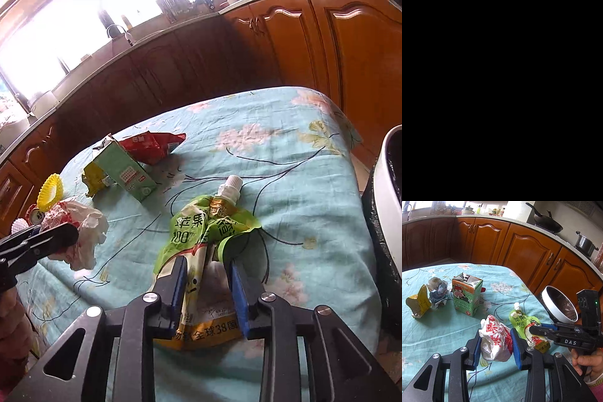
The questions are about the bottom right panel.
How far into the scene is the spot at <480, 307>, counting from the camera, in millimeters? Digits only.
229
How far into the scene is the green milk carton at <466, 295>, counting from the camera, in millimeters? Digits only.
162
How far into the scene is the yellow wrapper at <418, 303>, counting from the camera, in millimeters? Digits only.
133
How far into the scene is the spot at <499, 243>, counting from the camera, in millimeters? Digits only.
770
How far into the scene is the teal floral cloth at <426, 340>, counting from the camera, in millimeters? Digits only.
125
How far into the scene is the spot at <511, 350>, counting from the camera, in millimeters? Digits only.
101
